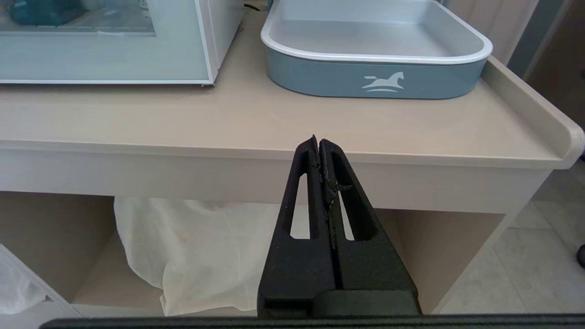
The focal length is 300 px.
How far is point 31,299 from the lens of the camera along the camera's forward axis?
0.680 meters

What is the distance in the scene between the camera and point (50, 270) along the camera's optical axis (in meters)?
0.622

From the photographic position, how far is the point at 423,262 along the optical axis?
0.668 m

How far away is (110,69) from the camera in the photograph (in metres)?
0.403

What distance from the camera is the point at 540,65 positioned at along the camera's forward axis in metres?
1.900

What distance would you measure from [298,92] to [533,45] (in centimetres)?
200.0

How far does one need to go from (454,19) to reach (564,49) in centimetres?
182.4

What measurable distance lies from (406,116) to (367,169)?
9.7 centimetres

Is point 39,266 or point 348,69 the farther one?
point 39,266

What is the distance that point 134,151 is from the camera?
1.127 feet

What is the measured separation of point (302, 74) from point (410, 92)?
0.150 meters

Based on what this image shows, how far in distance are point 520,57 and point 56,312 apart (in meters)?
2.407

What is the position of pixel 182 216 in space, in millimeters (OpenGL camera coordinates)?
(-222, -103, -587)

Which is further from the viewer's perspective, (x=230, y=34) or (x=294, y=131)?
(x=230, y=34)

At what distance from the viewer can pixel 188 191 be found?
39.4 cm

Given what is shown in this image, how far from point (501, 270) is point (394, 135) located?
114.2cm

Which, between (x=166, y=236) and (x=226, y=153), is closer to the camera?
(x=226, y=153)

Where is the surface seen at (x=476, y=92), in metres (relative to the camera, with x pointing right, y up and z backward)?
(0.267, 0.106, -0.434)

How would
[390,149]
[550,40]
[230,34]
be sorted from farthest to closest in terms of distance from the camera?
[550,40], [230,34], [390,149]

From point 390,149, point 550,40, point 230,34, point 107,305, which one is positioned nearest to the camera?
point 390,149

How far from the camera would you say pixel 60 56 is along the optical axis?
15.44 inches

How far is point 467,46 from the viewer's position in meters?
0.471

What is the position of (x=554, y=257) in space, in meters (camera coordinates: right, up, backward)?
(1.051, -0.375, -1.193)
